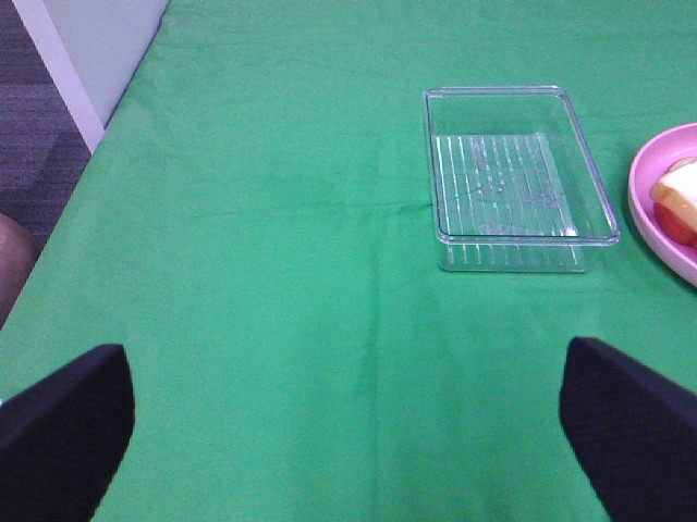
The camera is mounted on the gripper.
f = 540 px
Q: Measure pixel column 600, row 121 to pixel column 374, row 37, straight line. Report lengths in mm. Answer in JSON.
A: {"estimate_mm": 283}
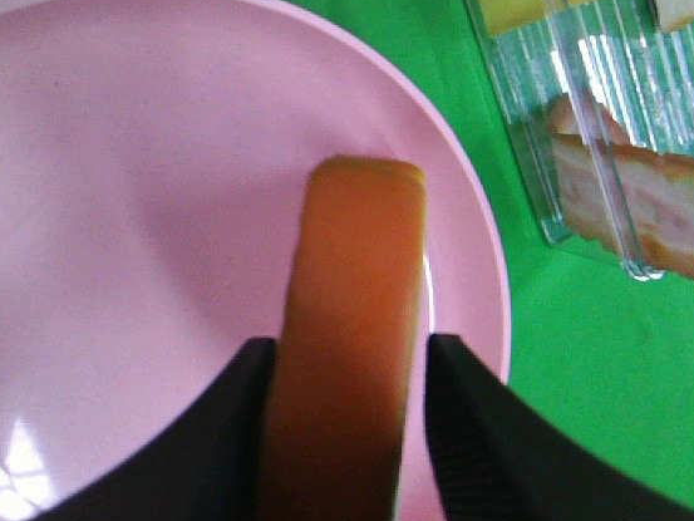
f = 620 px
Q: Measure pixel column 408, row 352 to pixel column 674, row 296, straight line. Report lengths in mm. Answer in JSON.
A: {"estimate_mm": 247}
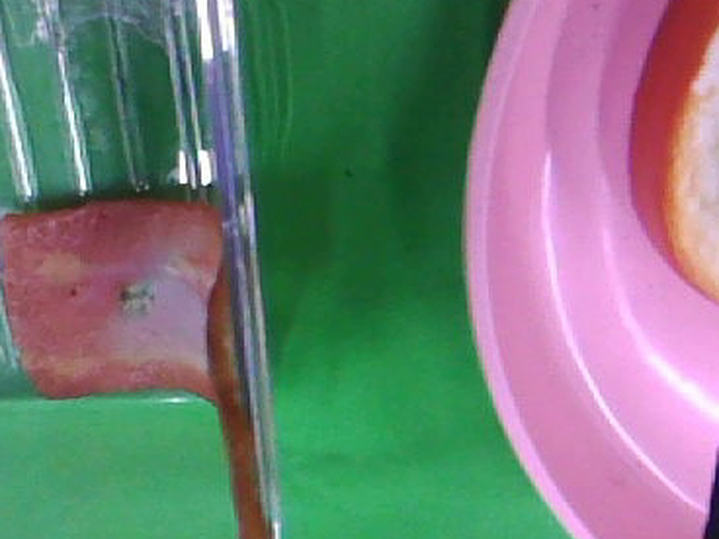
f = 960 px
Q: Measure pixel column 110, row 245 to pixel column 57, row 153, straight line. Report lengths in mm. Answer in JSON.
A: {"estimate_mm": 20}
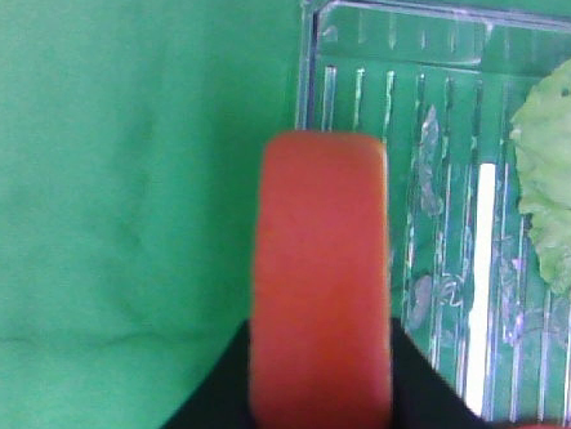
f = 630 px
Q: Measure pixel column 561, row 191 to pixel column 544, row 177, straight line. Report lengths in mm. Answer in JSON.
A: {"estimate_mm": 8}
